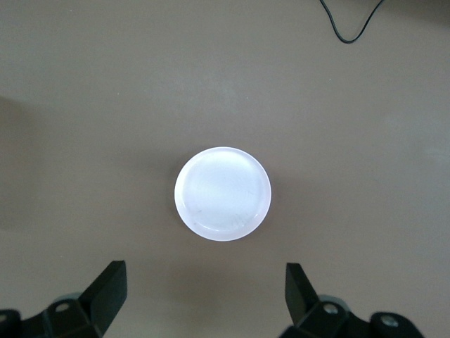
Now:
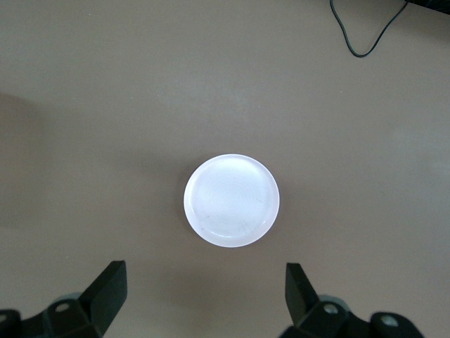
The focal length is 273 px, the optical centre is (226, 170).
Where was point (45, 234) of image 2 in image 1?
[38, 235]
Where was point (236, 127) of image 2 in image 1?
[225, 120]
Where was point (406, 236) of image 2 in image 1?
[402, 224]
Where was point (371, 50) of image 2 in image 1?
[359, 35]
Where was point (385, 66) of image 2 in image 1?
[374, 51]
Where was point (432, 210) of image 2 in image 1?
[428, 197]
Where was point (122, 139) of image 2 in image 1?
[111, 136]
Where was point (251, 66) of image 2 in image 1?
[237, 57]
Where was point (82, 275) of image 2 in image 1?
[77, 274]
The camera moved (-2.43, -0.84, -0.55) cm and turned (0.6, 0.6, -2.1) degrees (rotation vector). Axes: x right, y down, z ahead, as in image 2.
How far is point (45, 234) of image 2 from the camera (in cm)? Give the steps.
In image 1: (38, 235)
Lens distortion: small
With the camera's turn undone = (38, 235) rotated by (-0.6, -0.6, 2.1) degrees = (31, 231)
Disparity in x = 31 - 45 = -14 px
Pixels from centre = 31 - 226 = -195 px
Depth = (focal length × move right - pixels from centre × move ahead) / disparity = (273 × (-2.43) - (-195) × (-0.55)) / (-14) = (-663.39 - 107.25) / (-14) = -770.64 / (-14) = 55.0 cm
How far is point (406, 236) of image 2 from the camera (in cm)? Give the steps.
In image 1: (402, 224)
Lens distortion: small
With the camera's turn undone = (402, 224) rotated by (-0.6, -0.6, 2.1) degrees = (396, 233)
Disparity in x = 396 - 406 = -10 px
Pixels from centre = 396 - 226 = 170 px
Depth = (focal length × move right - pixels from centre × move ahead) / disparity = (273 × (-2.43) - 170 × (-0.55)) / (-10) = (-663.39 - (-93.5)) / (-10) = -569.89 / (-10) = 57.0 cm
